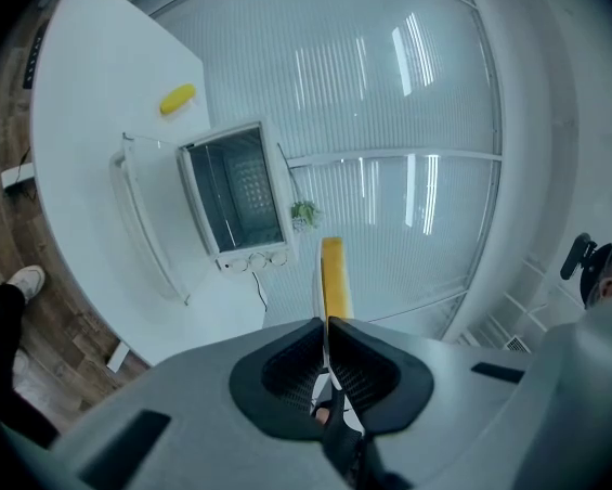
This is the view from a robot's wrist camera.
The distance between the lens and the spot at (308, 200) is 71.3 cm.
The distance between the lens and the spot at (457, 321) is 131.7 cm.
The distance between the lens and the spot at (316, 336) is 9.3 cm.
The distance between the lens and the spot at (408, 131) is 55.7 cm.
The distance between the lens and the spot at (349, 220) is 76.2 cm.
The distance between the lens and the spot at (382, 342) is 6.8 cm.
